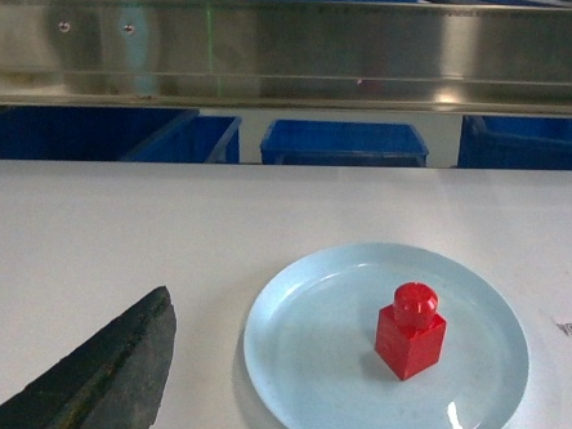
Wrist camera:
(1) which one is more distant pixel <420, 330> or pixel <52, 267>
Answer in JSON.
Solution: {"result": "pixel <52, 267>"}
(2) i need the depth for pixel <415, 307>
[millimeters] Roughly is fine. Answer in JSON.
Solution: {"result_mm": 295}
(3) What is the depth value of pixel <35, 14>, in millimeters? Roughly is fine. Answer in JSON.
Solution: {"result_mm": 458}
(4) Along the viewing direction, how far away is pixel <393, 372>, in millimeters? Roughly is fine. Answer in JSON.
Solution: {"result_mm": 324}
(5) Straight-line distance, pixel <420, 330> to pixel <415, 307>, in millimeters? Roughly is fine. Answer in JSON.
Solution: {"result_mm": 17}
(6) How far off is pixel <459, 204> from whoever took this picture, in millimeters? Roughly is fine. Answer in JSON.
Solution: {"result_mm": 491}
